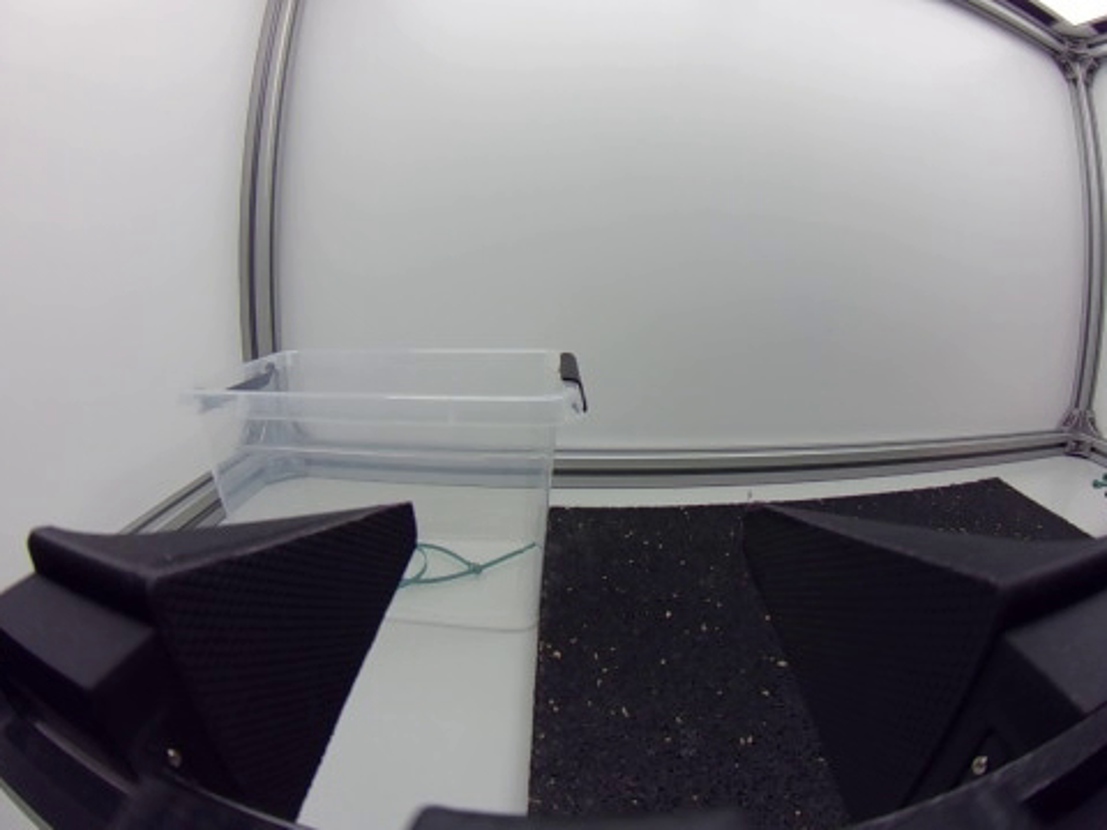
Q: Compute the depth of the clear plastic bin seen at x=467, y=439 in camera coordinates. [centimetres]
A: 29.9
